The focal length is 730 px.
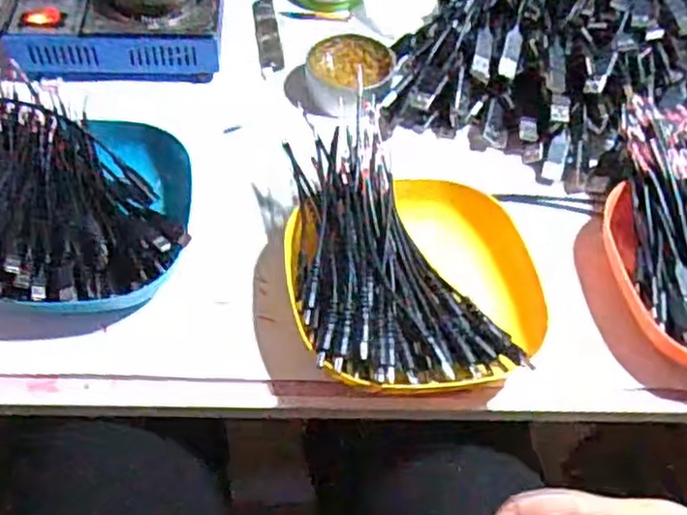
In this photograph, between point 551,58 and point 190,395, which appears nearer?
point 190,395

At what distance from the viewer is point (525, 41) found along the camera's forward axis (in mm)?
502

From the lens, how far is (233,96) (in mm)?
526

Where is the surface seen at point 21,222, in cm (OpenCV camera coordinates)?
(-18.0, -2.0, 39.8)

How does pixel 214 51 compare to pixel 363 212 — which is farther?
pixel 214 51

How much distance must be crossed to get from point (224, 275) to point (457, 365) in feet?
0.483

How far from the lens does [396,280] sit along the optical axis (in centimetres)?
40.2

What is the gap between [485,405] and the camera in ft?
1.299

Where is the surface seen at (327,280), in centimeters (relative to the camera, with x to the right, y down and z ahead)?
(-0.9, 1.2, 38.9)

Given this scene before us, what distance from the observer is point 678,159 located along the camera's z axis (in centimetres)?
44.2

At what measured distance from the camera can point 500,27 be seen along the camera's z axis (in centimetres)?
51.0

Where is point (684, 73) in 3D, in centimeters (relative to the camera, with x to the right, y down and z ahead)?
(22.2, -12.0, 48.7)

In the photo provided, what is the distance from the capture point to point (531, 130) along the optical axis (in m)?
0.496

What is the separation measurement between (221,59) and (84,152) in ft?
0.492

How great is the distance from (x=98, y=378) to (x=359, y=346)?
146 millimetres

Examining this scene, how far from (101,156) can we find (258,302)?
0.140 metres

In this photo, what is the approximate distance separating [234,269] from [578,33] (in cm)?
27.8

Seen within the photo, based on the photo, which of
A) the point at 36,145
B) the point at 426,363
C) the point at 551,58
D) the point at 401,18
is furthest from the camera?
the point at 401,18

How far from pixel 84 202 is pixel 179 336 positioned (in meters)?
0.100

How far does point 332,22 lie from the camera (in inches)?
22.84

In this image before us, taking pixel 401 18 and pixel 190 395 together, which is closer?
pixel 190 395

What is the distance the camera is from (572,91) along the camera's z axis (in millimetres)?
486

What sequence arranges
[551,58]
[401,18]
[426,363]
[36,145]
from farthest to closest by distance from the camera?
[401,18]
[551,58]
[36,145]
[426,363]
